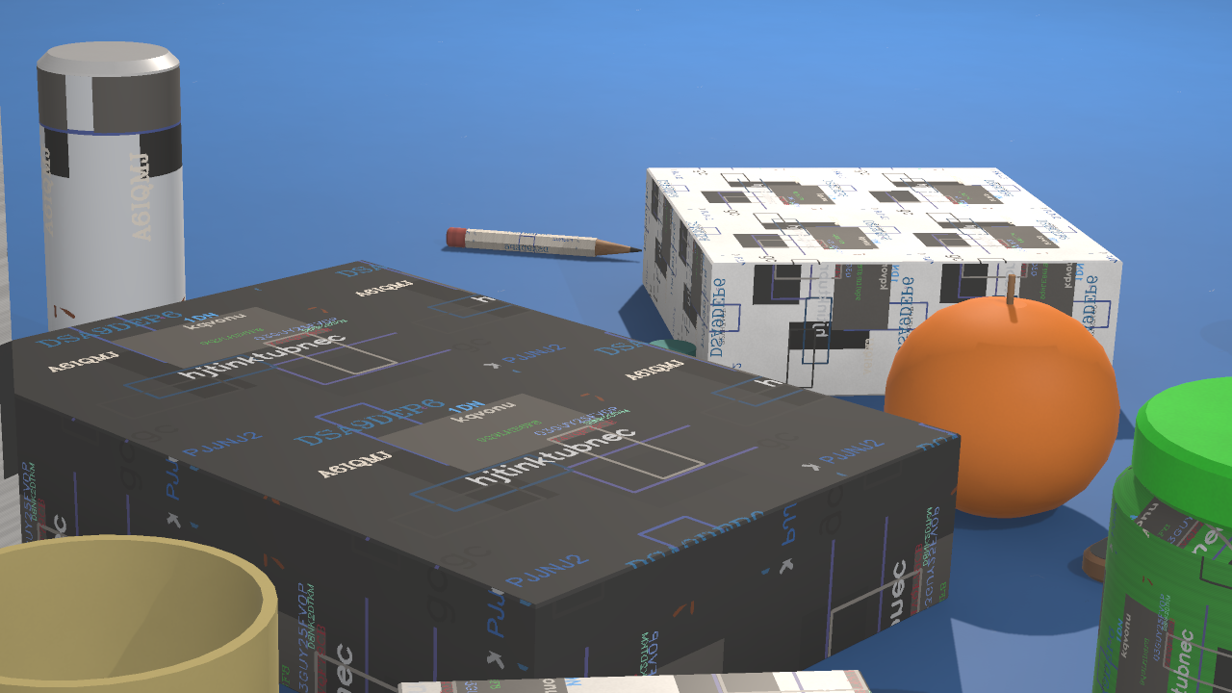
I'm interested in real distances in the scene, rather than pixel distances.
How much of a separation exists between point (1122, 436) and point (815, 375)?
0.123m

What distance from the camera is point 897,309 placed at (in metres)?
0.905

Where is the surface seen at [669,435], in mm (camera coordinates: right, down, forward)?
(16, 27, 691)

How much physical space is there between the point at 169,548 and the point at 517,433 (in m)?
0.199

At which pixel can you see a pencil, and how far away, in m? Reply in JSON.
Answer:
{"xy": [533, 243], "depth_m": 1.109}

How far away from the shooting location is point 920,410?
0.763 meters

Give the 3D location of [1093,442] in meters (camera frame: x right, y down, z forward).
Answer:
(0.161, 0.032, 0.760)

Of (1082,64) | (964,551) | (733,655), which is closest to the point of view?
(733,655)

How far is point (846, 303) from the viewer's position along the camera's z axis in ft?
2.956

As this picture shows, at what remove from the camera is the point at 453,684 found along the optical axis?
50.6 cm

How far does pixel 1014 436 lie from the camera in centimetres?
74.8

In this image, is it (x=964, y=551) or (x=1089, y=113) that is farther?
(x=1089, y=113)

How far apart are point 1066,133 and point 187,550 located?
1.031 meters

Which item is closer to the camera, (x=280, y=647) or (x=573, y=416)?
(x=280, y=647)

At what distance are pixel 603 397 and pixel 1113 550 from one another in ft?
0.766

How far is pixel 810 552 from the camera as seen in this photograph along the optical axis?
653 millimetres

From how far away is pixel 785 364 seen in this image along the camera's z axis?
905mm

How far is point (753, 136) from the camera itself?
140.1cm
